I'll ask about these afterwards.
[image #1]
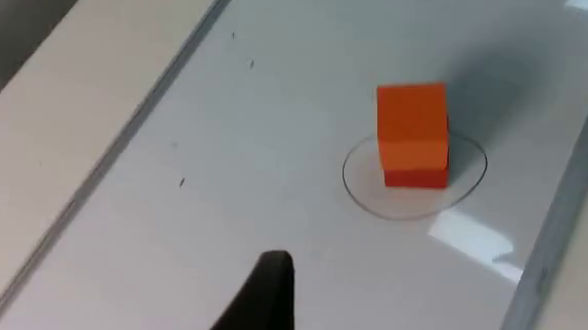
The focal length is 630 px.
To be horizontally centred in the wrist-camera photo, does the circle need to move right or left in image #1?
left
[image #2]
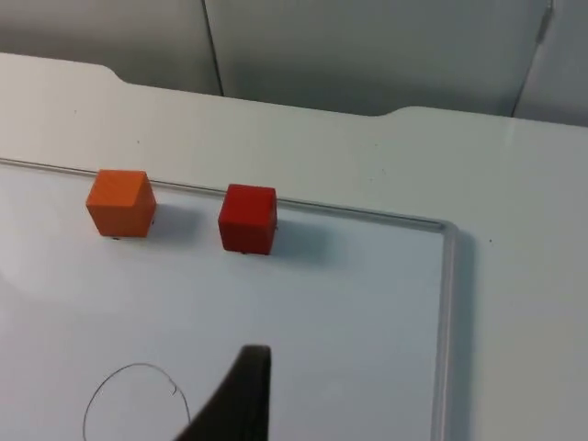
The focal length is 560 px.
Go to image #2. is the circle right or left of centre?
left
